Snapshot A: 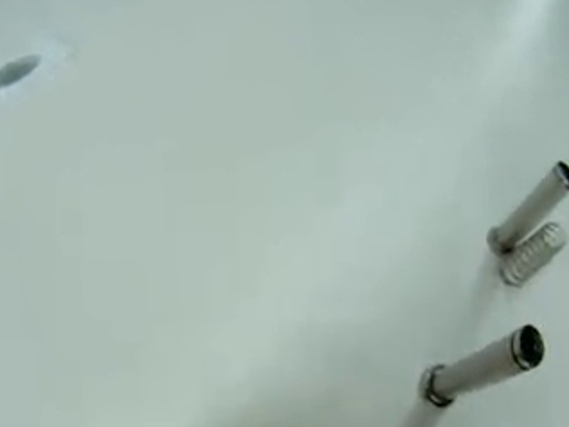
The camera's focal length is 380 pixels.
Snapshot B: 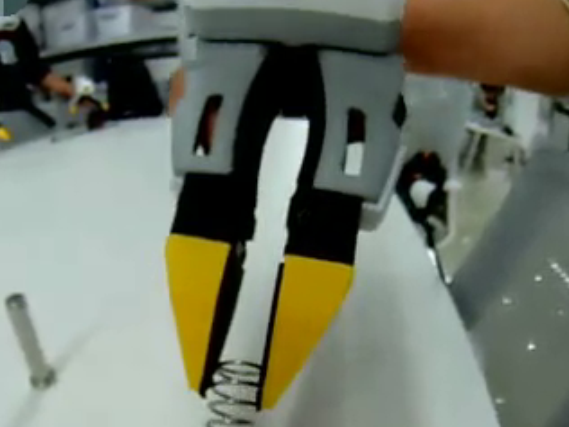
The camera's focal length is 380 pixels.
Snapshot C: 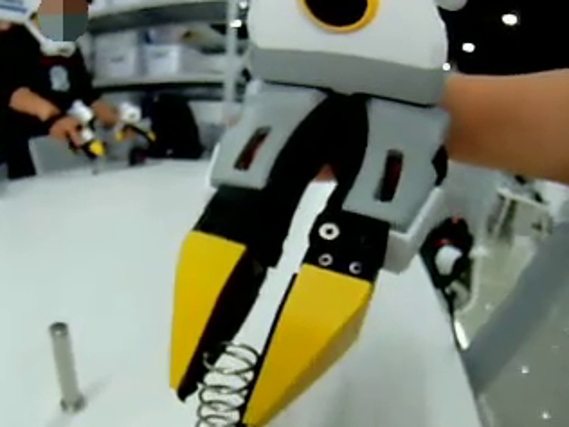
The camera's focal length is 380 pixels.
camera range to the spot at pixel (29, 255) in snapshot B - 32 centimeters.
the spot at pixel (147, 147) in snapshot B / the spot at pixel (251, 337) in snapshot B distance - 77 centimeters.
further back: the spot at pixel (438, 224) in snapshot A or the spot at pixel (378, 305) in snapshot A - The spot at pixel (438, 224) in snapshot A.
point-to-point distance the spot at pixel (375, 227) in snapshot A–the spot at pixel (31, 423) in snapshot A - 16 centimeters.
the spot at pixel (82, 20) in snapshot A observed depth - 27 centimeters.
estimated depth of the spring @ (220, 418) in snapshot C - 9 centimeters.
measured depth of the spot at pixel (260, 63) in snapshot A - 23 centimeters.
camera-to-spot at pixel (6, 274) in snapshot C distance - 35 centimeters.
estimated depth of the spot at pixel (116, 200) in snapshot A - 16 centimeters.
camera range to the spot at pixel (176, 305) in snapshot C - 10 centimeters.
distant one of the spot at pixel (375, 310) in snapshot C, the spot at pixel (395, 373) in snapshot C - The spot at pixel (375, 310) in snapshot C.
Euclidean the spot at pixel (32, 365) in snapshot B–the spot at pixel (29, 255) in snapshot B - 20 centimeters.
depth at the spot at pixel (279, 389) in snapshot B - 10 centimeters.
